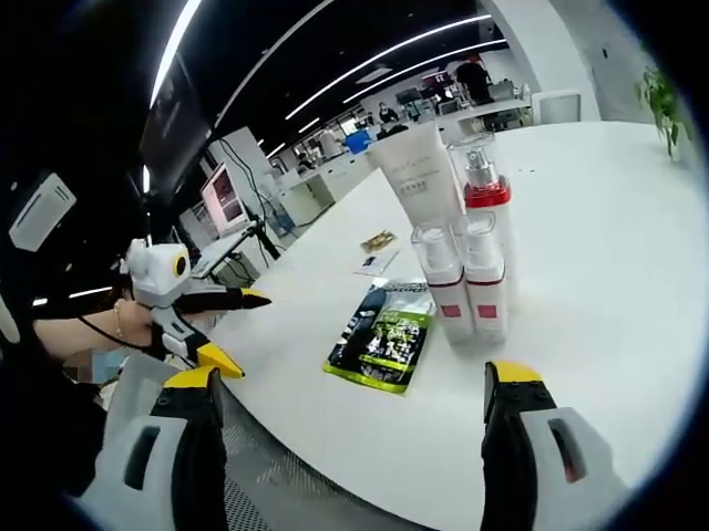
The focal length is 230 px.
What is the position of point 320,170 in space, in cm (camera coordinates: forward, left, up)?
(307.9, 43.8, 133.9)

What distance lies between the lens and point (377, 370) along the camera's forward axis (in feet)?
0.738

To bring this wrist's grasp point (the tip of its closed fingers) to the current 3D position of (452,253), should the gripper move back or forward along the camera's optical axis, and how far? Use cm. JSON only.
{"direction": "forward", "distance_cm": 2.6}

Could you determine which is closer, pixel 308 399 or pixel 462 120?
pixel 308 399

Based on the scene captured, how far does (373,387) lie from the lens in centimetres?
21.1

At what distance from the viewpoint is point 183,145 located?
0.543m

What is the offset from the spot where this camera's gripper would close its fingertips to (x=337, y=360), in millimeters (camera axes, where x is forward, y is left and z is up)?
(136, 29, -57)

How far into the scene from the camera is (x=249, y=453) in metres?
0.194

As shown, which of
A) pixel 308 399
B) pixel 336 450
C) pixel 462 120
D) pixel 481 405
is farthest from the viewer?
pixel 462 120

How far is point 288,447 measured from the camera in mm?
187

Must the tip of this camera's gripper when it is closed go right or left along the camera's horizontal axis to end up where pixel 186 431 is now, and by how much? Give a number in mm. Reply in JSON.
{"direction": "left", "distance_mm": 66}

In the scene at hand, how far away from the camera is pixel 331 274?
17.88 inches

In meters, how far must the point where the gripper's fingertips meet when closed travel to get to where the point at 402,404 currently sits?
0.095

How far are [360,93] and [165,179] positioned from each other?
530.4 centimetres

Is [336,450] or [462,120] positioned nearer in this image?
[336,450]

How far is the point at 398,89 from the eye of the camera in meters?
4.064

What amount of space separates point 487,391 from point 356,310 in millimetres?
250

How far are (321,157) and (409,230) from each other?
4740mm

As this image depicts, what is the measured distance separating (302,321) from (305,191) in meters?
3.718

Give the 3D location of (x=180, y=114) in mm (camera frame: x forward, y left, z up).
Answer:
(463, 537, 475)

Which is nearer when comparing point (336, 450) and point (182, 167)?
point (336, 450)

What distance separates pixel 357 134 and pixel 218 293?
2.924m

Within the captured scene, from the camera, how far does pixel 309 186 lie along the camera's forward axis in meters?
3.762

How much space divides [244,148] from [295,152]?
1.563 meters

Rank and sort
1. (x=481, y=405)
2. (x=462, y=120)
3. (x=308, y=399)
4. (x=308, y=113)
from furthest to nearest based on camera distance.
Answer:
(x=308, y=113)
(x=462, y=120)
(x=308, y=399)
(x=481, y=405)

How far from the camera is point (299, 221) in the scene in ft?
12.595

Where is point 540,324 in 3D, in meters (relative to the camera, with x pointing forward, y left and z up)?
(0.162, -0.177, -0.055)
